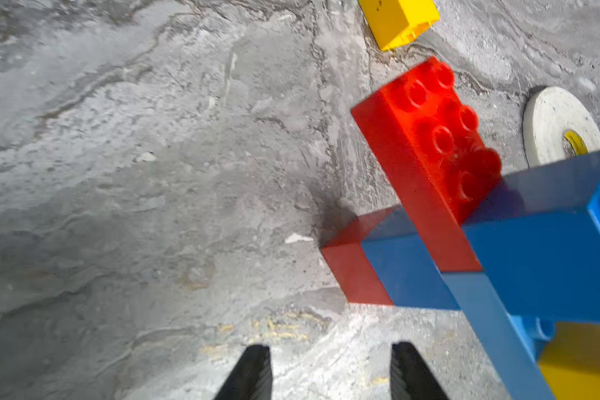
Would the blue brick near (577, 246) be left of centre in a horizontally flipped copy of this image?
yes
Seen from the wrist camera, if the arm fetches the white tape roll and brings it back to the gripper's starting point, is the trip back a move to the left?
yes
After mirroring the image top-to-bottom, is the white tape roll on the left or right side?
right
